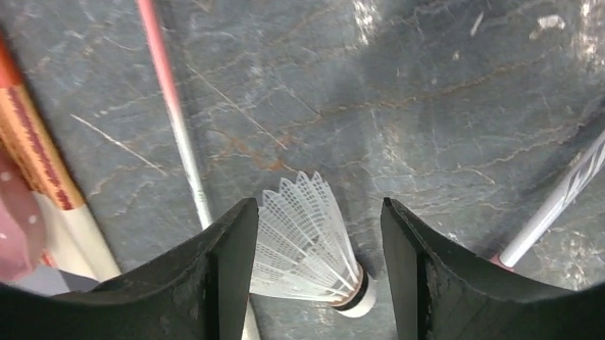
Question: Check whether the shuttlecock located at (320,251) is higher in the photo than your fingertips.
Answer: no

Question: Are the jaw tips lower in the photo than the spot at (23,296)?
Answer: no

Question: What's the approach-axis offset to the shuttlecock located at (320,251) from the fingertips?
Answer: 0.9 cm

